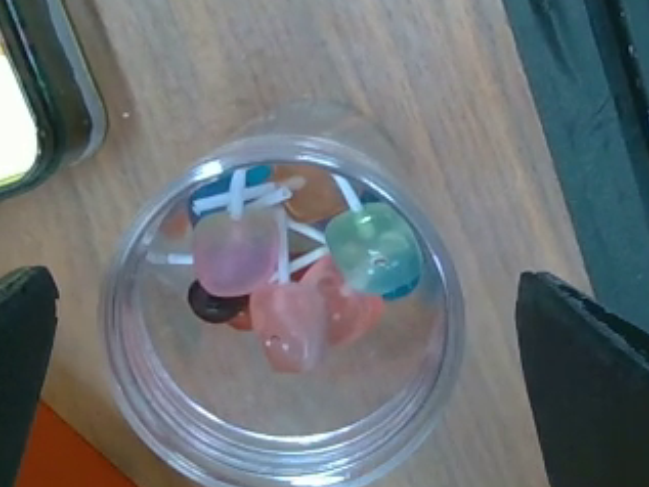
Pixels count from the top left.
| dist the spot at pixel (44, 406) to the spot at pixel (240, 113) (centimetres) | 12.2 |
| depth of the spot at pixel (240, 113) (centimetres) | 25.6 |
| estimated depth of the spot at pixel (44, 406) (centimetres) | 28.0 |
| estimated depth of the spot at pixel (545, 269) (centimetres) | 26.6 |
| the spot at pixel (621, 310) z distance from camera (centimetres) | 27.2 |
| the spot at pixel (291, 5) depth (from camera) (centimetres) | 24.7 |
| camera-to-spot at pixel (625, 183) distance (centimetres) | 26.5 |
